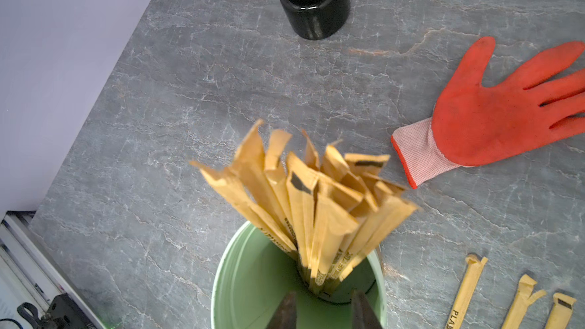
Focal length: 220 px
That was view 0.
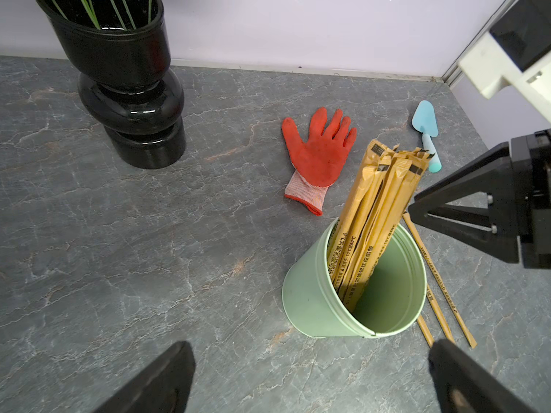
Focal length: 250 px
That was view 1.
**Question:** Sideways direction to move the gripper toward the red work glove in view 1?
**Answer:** right

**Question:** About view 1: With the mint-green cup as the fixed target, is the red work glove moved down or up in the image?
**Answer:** down

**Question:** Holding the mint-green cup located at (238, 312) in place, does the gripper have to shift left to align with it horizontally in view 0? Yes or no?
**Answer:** yes

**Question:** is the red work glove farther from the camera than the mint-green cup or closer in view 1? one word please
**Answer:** farther

